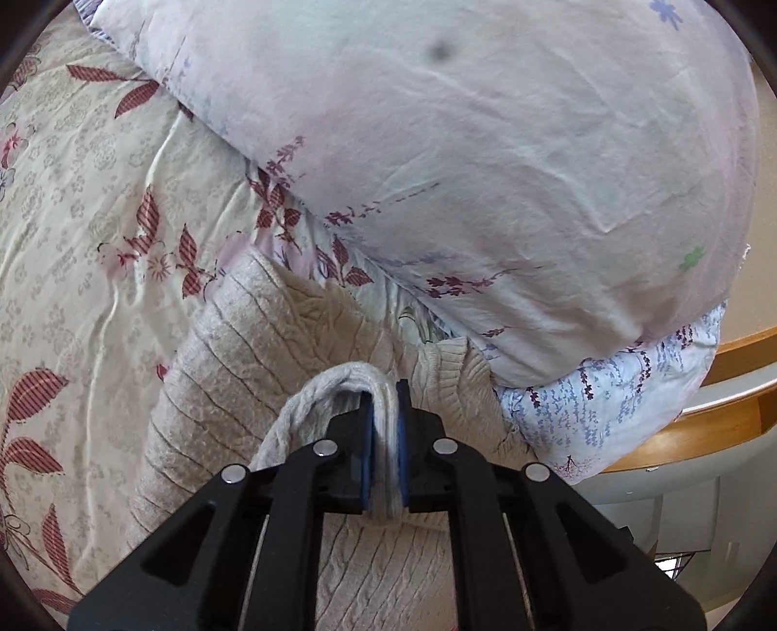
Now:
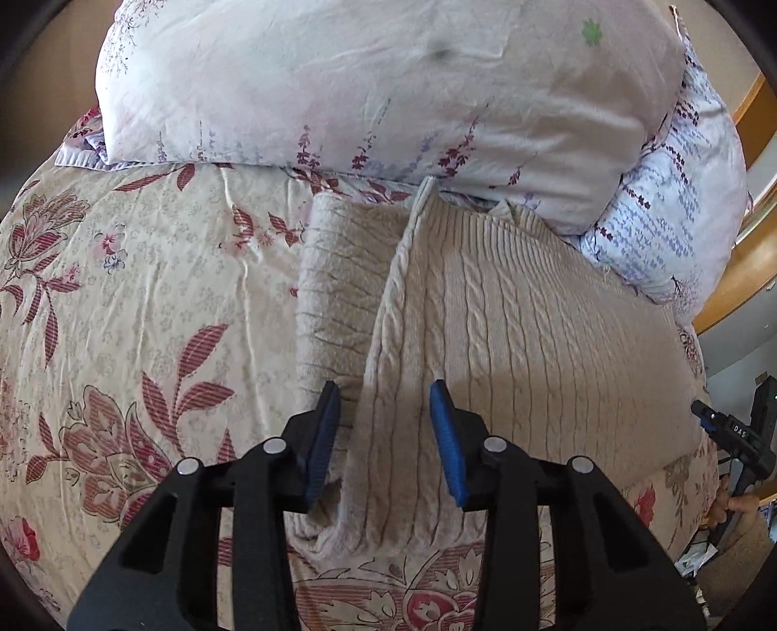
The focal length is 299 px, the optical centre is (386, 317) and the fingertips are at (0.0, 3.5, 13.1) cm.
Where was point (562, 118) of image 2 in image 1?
[594, 317]
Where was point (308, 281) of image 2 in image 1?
[176, 390]
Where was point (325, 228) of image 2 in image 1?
[230, 320]
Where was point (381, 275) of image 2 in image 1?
[275, 413]
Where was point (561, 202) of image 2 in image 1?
[517, 366]
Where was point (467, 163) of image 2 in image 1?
[459, 297]
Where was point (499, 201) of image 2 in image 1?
[459, 336]
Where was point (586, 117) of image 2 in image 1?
[612, 326]
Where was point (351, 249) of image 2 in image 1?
[251, 369]
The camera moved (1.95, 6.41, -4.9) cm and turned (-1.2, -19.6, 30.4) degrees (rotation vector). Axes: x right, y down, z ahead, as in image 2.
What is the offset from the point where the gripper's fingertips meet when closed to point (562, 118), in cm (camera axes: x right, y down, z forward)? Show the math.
In image 1: (594, 317)
Lens distortion: too large to triangulate
Depth by eye ≈ 14.8 cm
Right of the camera ≈ 12.4 cm
Down from the camera ≈ -14.0 cm
From the fingertips = (right, down, depth) - fingertips = (12.4, -14.0, 14.8) - (0.0, 3.5, 13.1) = (12.4, -17.5, 1.7) cm
Would closing now pinch that exact spot? no
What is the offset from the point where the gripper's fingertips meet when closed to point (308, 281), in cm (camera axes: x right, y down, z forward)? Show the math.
In image 1: (176, 390)
Lens distortion: too large to triangulate
Depth by eye ≈ 14.3 cm
Right of the camera ≈ -3.9 cm
Down from the camera ≈ -1.8 cm
From the fingertips = (right, down, depth) - fingertips = (-3.9, -1.8, 14.3) - (0.0, 3.5, 13.1) = (-3.9, -5.3, 1.2) cm
Would closing now pinch that exact spot? no
